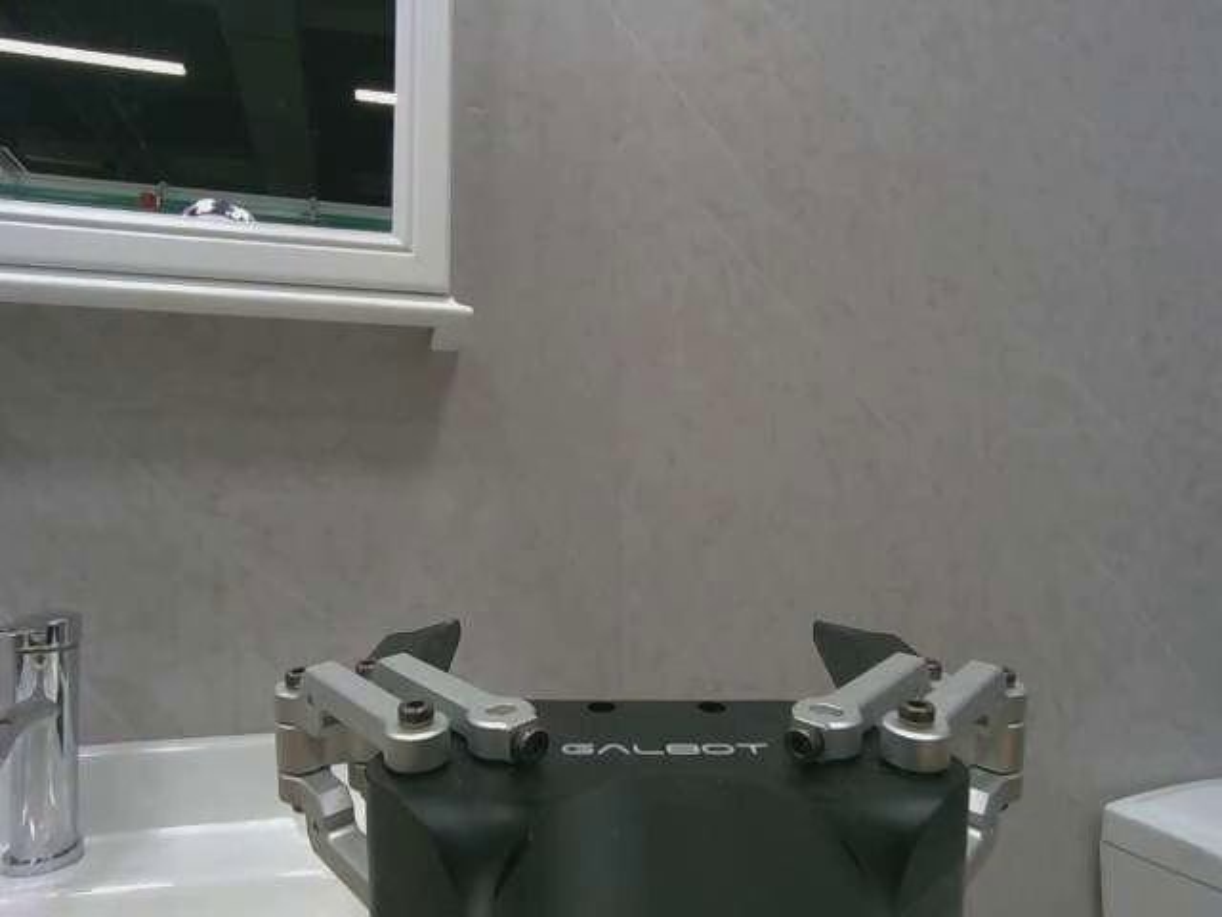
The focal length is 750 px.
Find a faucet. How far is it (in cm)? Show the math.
Pixel: (41, 648)
Edge pixels: (42, 614), (42, 874)
Size in pixels = 874 - 614 = 260 px
True size ≈ 19.2 cm
Distance from the camera = focal length · true size / size in pixels = 750 · 19.2 / 260 = 55.4 cm
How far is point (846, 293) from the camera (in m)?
0.866
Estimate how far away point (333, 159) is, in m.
0.651
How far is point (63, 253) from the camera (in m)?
0.561
